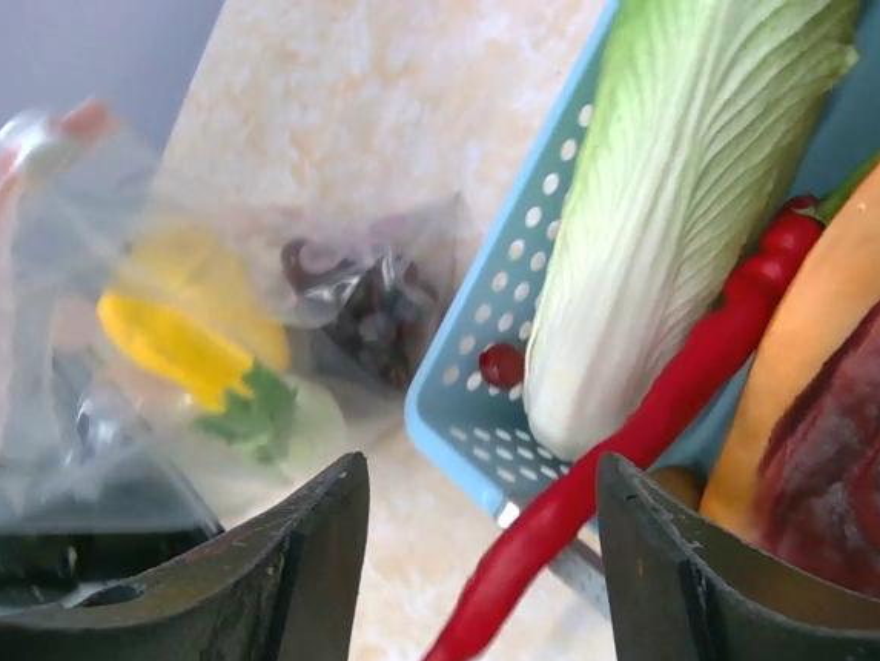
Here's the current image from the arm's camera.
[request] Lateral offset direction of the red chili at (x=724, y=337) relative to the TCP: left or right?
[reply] right
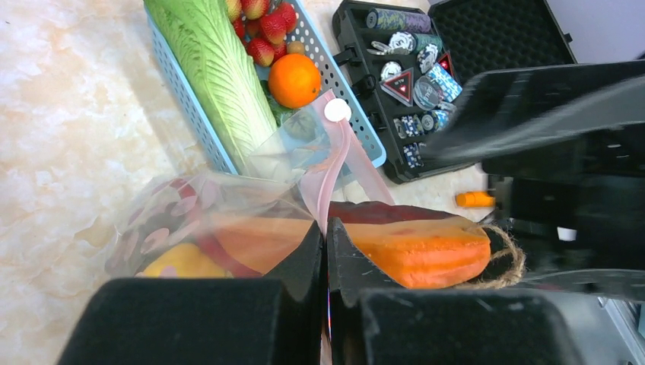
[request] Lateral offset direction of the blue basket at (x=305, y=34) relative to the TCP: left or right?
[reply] left
